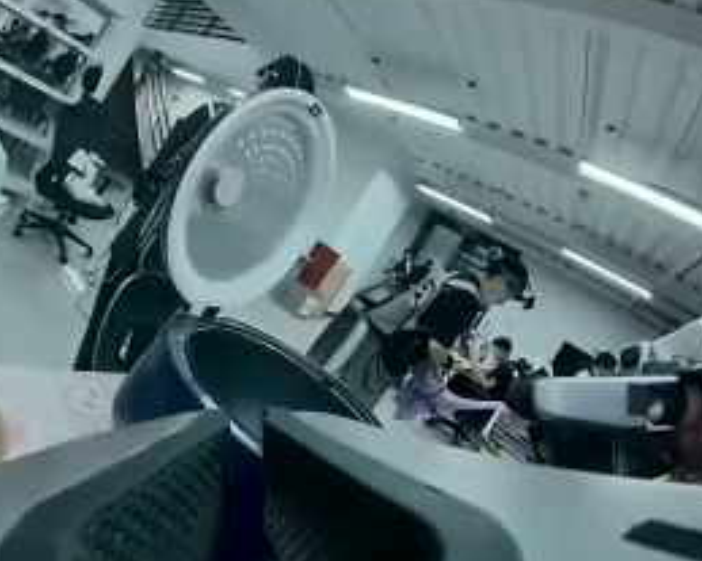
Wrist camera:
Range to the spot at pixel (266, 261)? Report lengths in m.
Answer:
0.54
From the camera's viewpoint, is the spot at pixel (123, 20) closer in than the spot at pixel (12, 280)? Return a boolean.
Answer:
false
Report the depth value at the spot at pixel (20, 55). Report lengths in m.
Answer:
2.05
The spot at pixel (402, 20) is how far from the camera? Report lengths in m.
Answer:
2.88
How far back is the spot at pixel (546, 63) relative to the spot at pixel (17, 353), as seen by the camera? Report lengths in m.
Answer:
1.18
